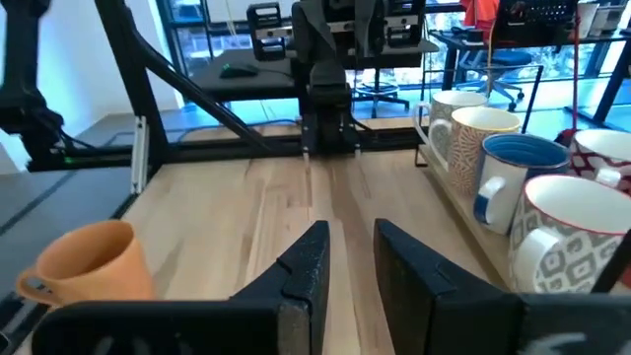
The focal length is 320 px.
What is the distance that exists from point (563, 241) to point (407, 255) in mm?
240

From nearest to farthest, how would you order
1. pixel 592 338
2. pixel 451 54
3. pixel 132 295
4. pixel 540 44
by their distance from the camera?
pixel 592 338
pixel 132 295
pixel 540 44
pixel 451 54

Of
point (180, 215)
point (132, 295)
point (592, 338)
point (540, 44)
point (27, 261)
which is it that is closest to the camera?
point (592, 338)

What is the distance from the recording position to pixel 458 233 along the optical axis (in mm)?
457

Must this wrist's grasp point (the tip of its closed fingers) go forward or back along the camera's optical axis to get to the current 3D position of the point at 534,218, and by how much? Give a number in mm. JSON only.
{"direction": "forward", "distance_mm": 151}

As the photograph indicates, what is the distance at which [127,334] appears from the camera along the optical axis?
0.118 ft

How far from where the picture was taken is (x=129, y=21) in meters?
0.541

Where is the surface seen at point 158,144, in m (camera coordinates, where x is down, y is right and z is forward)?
(-0.070, -0.339, 0.662)

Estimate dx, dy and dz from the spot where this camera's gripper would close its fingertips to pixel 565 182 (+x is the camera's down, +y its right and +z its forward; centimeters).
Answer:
(-1.4, 20.9, 17.6)

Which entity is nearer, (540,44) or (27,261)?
(27,261)

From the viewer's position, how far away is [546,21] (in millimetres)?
2020

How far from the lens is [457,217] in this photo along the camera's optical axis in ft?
1.599

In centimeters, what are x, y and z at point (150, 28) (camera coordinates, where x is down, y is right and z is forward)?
(-157.9, -180.2, 334.1)

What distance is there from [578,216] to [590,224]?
0.010 meters

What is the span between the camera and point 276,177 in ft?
2.018

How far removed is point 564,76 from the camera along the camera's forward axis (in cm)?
322.7

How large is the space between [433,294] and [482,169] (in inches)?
13.27

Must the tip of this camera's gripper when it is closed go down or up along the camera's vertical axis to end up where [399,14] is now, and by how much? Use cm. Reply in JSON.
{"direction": "up", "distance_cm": 19.9}

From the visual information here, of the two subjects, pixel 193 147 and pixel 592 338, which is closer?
pixel 592 338

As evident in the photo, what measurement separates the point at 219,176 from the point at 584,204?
0.556m

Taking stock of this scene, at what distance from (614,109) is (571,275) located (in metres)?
3.764

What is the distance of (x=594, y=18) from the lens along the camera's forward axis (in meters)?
2.128

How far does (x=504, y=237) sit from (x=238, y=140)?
544 mm

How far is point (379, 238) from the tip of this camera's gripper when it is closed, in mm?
14

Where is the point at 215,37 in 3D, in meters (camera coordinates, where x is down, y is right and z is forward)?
(-1.486, -1.123, 3.379)

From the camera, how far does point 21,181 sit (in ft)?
7.961

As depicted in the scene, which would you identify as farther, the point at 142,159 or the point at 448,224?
the point at 142,159
